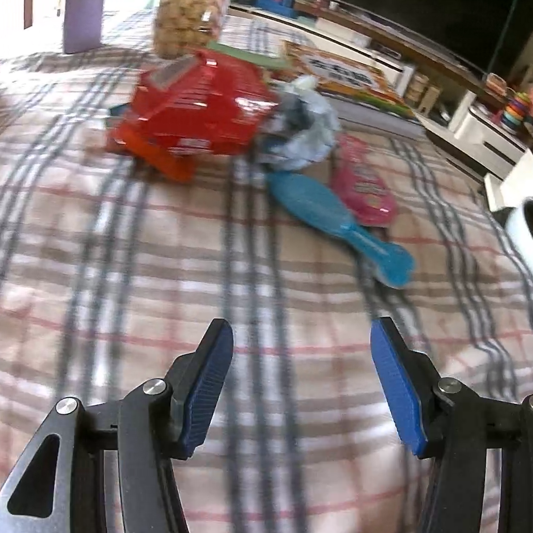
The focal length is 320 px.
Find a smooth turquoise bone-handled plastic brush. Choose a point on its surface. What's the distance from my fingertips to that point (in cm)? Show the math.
Where the fingertips would meet: pixel (301, 327), depth ≈ 13.1 cm
Smooth turquoise bone-handled plastic brush: pixel (312, 203), depth ≈ 19.0 cm
Ahead = object depth - fingertip depth = 19.0 - 13.1 = 5.9 cm
Right of the fingertips ≈ 0.7 cm
Down from the fingertips ≈ -6.0 cm
Distance = sqrt(ahead^2 + right^2 + down^2) = sqrt(5.9^2 + 0.7^2 + (-6.0)^2) = 8.4 cm
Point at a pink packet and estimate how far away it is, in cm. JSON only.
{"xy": [355, 182], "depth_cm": 22.0}
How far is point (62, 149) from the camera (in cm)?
17.6
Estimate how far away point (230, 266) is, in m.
0.166
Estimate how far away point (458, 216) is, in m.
0.248
